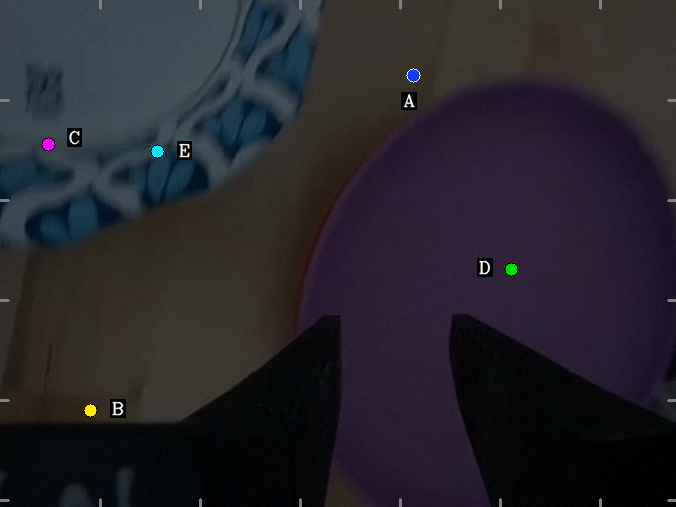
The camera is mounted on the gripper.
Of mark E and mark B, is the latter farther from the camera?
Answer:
yes
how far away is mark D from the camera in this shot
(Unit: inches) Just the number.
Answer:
8.9
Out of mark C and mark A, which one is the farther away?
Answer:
mark A
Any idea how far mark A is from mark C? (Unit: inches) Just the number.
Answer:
5.8
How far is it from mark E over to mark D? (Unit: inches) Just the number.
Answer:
6.7
